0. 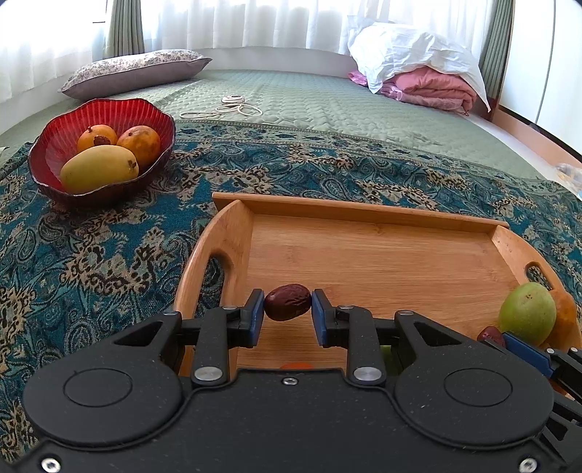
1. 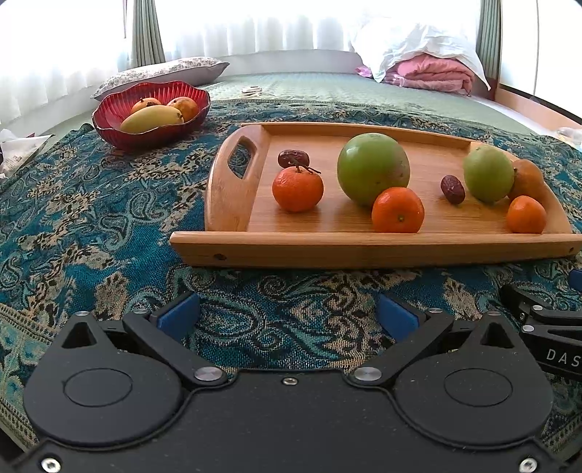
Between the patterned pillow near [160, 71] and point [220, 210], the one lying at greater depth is the patterned pillow near [160, 71].
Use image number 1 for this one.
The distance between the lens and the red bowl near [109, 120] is 36.8cm.
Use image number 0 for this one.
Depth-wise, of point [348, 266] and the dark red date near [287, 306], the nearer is the dark red date near [287, 306].
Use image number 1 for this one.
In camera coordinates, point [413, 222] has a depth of 16.4cm.
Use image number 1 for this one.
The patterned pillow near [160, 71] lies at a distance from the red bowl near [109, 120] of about 89.5cm.
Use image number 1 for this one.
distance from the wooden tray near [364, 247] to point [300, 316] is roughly 5.3cm
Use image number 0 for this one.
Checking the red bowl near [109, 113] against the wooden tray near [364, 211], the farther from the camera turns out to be the red bowl.
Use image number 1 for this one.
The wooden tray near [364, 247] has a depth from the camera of 15.3cm.
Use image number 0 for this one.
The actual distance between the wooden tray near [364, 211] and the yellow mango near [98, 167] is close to 29.7cm.
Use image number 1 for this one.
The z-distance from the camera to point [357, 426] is 4.3cm.
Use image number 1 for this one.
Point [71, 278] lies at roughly 14.4cm from the camera.
